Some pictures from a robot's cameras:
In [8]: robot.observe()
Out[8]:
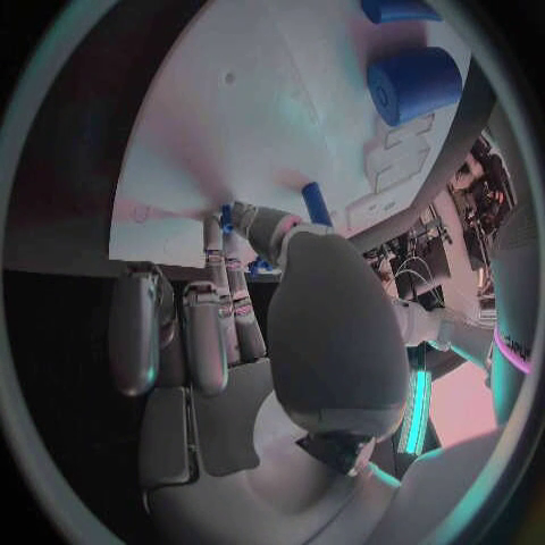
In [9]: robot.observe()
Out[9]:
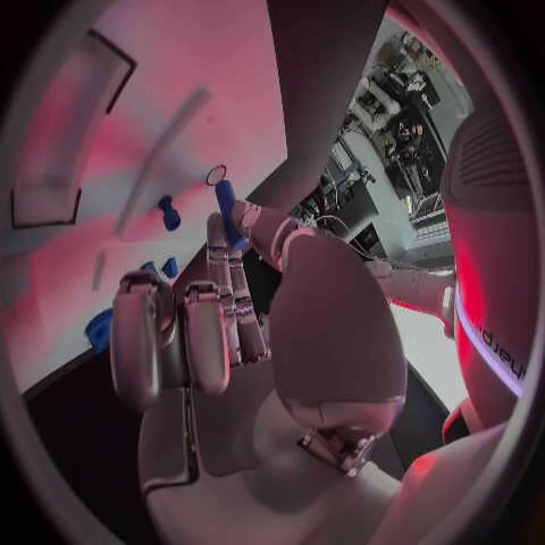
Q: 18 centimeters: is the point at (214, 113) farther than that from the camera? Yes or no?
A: No
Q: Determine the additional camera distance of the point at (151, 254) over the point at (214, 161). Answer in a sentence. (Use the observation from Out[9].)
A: From the camera, the point at (151, 254) is more distant than the point at (214, 161) by 2.3 centimeters.
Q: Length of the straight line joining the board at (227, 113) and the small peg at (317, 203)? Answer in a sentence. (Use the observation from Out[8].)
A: In the real scene, the board at (227, 113) and the small peg at (317, 203) are separated by 8.5 centimeters, point to point.
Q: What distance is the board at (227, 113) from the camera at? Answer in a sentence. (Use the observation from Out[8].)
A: The range from the camera to the board at (227, 113) is 6.3 centimeters.
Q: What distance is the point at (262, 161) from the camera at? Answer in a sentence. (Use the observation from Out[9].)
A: Measured from the camera, the point at (262, 161) is 17.5 centimeters away.
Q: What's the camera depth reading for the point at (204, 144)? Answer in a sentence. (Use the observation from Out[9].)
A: The distance between the lens and the point at (204, 144) is 9.4 centimeters.
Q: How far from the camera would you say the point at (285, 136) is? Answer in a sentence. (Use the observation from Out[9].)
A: Measured from the camera, the point at (285, 136) is 16.2 centimeters away.
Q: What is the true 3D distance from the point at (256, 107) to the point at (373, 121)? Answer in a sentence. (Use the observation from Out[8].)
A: Measured point to point, the point at (256, 107) and the point at (373, 121) are 9.0 centimeters apart.
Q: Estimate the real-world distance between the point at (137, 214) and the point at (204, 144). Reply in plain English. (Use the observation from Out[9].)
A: Straight-line distance, the point at (137, 214) to the point at (204, 144): 6.7 centimeters.
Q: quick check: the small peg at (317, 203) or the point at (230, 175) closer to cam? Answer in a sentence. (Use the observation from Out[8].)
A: Looking at the small peg at (317, 203) and the point at (230, 175), what sits nearer the lens is the point at (230, 175).
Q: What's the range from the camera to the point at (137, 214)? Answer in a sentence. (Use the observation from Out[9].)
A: The point at (137, 214) appears at a camera distance of 8.8 centimeters.
